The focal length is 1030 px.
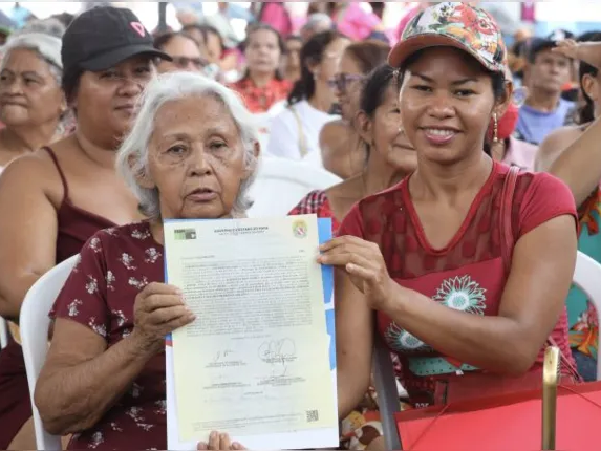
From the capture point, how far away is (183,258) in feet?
7.17

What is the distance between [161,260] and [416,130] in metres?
0.73

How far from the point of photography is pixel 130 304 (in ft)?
8.34

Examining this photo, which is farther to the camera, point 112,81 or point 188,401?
point 112,81

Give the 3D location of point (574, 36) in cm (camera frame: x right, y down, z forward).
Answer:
(159, -110, 592)

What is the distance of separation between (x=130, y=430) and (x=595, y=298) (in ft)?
4.34

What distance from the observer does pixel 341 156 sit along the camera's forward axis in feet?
16.1

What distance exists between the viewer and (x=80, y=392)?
94.1 inches

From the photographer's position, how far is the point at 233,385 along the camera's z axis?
7.21ft

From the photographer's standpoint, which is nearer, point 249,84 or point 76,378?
point 76,378

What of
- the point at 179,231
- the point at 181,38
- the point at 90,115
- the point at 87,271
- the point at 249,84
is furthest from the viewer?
the point at 249,84

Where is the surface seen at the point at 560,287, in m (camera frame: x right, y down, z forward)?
(0.60, 0.14, 2.36)

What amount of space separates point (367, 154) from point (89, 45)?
3.53 feet

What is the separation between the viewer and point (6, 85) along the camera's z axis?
14.2ft

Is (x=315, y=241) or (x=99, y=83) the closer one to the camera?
(x=315, y=241)

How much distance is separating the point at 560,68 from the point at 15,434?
4266 mm

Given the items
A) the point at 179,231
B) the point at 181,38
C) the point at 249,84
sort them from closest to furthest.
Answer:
the point at 179,231, the point at 181,38, the point at 249,84

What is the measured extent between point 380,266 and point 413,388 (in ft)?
1.69

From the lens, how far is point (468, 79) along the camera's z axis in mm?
2420

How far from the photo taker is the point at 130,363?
2336 millimetres

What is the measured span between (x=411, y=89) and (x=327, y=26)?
241 inches

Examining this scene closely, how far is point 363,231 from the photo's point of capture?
100 inches

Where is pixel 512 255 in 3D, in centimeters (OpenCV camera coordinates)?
(50, 7, 240)
